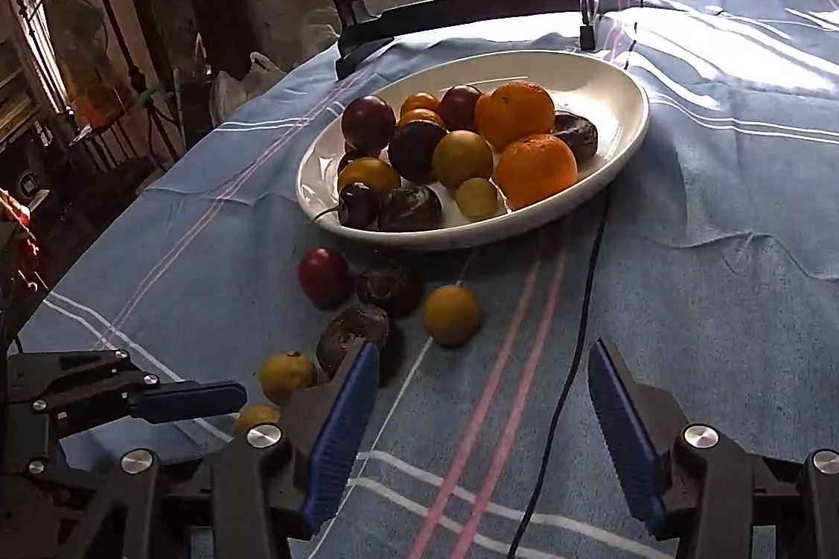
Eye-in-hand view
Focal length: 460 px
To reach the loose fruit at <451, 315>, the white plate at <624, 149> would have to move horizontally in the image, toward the left.
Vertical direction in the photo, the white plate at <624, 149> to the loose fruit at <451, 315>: down.
